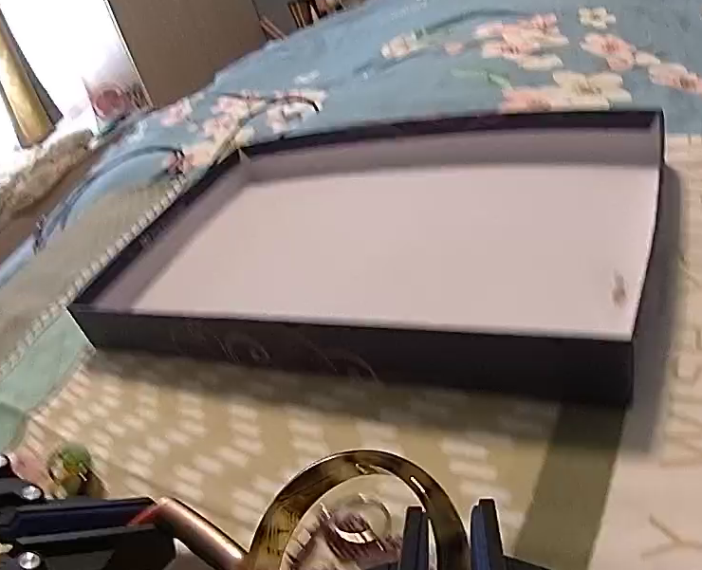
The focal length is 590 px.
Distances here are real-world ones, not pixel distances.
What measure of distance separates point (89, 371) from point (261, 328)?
0.467 ft

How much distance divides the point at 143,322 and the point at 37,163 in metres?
2.213

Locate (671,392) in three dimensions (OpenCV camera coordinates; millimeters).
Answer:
(105, 33, 169)

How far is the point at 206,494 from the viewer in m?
0.205

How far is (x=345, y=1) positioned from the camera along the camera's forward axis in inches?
95.63

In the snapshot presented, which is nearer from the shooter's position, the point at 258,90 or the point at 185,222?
the point at 185,222

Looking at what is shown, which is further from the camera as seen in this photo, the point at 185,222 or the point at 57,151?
the point at 57,151

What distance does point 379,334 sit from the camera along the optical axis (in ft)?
0.658

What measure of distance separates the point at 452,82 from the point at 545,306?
45.9 cm

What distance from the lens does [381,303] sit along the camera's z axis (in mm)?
260

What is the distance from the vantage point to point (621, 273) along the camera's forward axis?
0.732 ft

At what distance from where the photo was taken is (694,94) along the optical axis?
0.519 meters

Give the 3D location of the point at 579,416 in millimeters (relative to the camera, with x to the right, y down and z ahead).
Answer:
(74, 42, 175)

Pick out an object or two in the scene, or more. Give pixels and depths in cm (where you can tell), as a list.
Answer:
- bed (347, 346): 21.3 cm
- tortoiseshell bangle (283, 527)
- floral quilt (679, 38): 72.6 cm

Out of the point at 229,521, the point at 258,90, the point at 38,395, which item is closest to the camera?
the point at 229,521

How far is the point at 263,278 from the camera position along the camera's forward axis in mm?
315

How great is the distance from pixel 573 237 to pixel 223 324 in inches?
6.29

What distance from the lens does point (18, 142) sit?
2325mm
